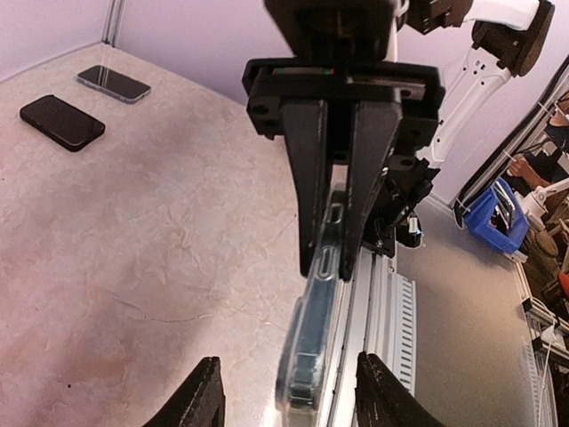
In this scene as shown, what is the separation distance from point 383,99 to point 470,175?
0.698 m

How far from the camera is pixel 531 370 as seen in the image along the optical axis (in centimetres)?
44.9

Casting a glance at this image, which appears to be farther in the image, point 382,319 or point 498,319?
point 498,319

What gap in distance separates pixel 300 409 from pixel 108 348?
0.805 feet

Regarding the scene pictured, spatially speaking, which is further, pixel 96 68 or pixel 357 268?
pixel 96 68

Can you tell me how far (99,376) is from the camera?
0.718ft

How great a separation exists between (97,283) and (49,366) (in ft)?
0.332

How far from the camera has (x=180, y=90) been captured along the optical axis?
587 mm

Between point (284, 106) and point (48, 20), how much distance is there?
2.250 feet

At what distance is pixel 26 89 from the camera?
0.401 m

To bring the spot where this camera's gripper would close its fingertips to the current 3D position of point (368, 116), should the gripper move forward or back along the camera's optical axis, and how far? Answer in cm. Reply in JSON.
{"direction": "forward", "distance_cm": 3.1}

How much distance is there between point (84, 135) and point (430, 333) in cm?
58.9

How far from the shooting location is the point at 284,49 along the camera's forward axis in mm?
619

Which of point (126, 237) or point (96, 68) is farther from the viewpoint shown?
point (96, 68)

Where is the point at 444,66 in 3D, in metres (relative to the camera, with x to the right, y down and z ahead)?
(0.333, -0.310, 0.552)

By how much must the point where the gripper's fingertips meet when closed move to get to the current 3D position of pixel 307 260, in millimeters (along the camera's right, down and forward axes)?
(8, -31, 40)

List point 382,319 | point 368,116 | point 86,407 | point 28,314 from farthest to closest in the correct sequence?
point 382,319, point 28,314, point 86,407, point 368,116

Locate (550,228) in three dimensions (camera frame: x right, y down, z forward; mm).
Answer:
(2867, 149, 2546)

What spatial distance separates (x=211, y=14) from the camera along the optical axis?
0.599 metres

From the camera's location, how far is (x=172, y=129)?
1.609 feet

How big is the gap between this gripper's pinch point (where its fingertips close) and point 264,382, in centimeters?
22.5

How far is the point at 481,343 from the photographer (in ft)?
1.459

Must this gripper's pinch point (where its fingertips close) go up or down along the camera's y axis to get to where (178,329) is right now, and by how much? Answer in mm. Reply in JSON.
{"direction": "down", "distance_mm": 63}

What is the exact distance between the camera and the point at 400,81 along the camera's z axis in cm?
13.0

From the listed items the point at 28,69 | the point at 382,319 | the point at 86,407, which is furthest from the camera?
the point at 28,69

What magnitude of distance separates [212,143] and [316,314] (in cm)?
46.0

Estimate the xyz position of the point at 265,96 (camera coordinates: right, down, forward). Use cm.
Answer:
(-0.9, -5.3, 13.6)
